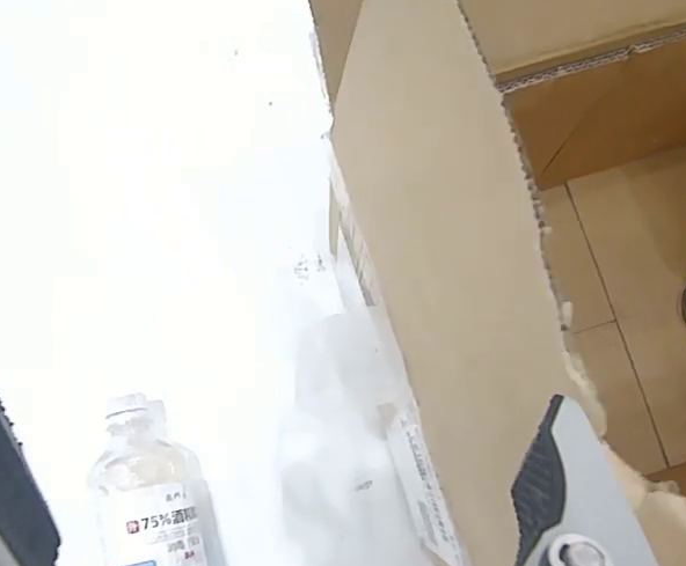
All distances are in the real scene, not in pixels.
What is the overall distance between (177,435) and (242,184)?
20.3 cm

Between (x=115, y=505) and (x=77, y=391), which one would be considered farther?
(x=77, y=391)

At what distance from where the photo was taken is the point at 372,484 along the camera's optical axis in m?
0.388

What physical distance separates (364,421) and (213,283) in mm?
155

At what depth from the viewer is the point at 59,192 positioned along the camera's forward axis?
0.435 meters

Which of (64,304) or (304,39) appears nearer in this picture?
(64,304)

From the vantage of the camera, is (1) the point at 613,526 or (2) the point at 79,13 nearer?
(1) the point at 613,526

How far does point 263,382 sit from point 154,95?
0.256 metres

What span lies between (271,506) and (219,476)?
0.143 ft

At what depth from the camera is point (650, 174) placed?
46.2 centimetres

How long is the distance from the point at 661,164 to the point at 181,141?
372mm

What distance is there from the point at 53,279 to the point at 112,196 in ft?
0.267

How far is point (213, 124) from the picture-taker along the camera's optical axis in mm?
464

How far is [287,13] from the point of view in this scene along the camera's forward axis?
1.645 feet

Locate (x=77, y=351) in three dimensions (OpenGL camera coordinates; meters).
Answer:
(-0.201, -0.049, -0.397)

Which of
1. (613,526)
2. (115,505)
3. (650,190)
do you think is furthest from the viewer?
(650,190)

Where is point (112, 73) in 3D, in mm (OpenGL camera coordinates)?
(-192, 176, -471)

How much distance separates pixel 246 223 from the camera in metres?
0.440

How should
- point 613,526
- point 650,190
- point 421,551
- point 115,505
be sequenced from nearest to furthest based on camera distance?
point 613,526 < point 115,505 < point 421,551 < point 650,190

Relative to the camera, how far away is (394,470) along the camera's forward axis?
39.2cm

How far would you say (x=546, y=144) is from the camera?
368mm

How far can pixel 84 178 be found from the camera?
0.440 metres

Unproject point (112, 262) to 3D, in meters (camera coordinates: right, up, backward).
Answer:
(-0.178, 0.018, -0.421)
